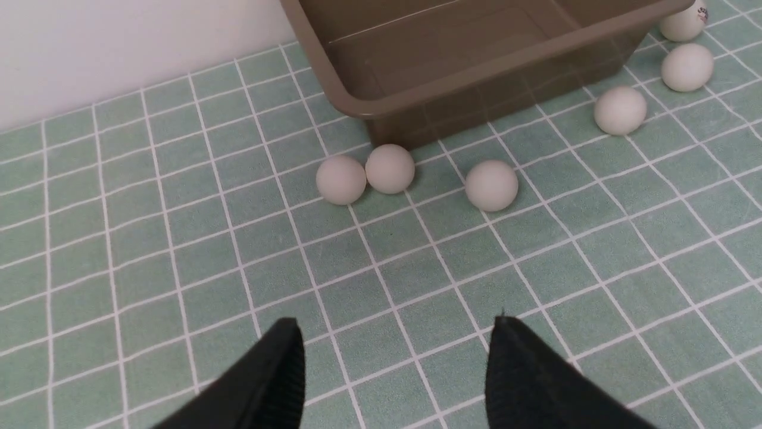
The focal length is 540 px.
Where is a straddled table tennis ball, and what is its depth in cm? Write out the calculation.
Pixel: (620, 111)
Opposite edges: (603, 94), (637, 127)
Apparent size = √((637 − 603)² + (127 − 94)²) = 47 px
True size ≈ 3.8 cm
Distance = focal length × true size ÷ apparent size = 540 × 3.8 ÷ 47 = 43.7 cm
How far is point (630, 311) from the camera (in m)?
0.371
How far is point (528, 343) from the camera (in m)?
0.100
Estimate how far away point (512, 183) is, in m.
0.404
